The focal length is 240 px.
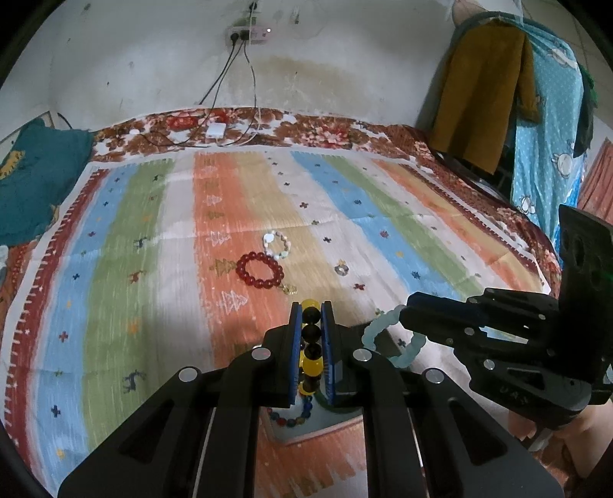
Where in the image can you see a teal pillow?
(35,180)

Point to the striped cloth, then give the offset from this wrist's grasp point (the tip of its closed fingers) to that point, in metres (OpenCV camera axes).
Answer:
(153, 268), offset (-0.237, -0.011, 0.169)

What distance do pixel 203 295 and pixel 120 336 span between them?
0.13m

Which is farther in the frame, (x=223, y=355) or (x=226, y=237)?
(x=226, y=237)

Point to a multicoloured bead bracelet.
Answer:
(291, 416)

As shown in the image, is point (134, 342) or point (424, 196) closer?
point (134, 342)

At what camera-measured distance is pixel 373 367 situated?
0.227ft

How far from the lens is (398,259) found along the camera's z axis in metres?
0.43

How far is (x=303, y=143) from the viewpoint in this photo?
840 millimetres

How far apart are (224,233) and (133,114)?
89.3cm

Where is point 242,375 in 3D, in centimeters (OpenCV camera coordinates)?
(-2.2, 3.9, 6.5)

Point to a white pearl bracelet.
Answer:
[277, 245]

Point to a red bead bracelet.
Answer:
(259,269)

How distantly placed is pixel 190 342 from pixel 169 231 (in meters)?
0.22

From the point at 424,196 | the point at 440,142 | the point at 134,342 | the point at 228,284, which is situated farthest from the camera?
the point at 440,142

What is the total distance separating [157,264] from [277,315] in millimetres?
204

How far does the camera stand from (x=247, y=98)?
863 mm

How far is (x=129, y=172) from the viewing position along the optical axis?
1.614 feet

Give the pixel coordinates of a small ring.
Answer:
(340, 269)

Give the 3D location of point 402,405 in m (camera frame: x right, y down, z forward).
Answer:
(0.025, 0.042, 0.051)

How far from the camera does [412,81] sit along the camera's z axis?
1.02m

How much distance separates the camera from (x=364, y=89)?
39.44 inches

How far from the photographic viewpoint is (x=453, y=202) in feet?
2.57
